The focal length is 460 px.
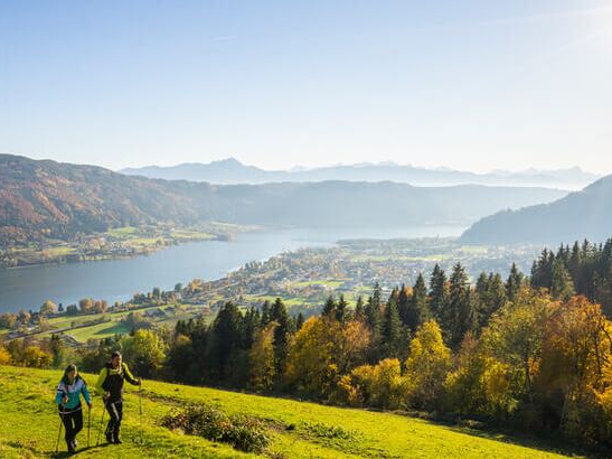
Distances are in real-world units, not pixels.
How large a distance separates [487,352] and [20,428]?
3464cm

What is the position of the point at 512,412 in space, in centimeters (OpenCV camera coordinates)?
(1560, 1382, 3504)

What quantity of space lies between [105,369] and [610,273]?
71296 mm

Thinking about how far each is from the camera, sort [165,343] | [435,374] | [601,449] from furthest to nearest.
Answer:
[165,343] → [435,374] → [601,449]

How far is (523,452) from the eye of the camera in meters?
23.2

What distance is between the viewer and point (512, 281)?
71045 mm

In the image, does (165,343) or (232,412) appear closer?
(232,412)

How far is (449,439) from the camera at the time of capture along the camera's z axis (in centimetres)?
2401

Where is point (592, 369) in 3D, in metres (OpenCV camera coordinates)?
(20.44, 10.05, 33.27)

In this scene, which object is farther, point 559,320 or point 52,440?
point 559,320

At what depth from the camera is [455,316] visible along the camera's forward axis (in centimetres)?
6214

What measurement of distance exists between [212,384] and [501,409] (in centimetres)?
3523

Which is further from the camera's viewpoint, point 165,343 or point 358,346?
point 165,343

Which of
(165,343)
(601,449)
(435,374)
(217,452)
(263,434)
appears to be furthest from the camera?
(165,343)

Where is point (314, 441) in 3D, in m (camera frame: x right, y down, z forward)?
(0.38, 8.90, 19.37)

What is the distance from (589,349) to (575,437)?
7408 millimetres

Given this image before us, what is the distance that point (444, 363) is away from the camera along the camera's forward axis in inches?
1685

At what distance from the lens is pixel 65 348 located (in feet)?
253

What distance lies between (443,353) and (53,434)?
37.1 meters

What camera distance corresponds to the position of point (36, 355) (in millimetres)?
59030

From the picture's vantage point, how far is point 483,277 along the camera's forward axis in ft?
248

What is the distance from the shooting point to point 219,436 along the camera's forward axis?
15628mm

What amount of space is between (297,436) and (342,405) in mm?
22959
